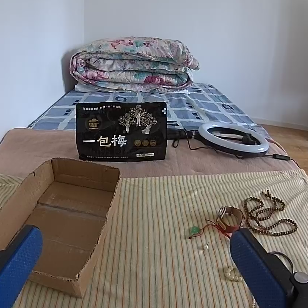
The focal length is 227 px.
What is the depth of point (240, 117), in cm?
102.6
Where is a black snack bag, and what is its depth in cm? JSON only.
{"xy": [121, 132], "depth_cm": 58.2}
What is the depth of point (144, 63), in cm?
120.9
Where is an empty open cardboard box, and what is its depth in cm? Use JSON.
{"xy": [60, 222], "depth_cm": 39.4}
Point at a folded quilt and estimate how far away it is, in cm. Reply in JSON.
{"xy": [134, 67], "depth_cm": 122.2}
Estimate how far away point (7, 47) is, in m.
0.613
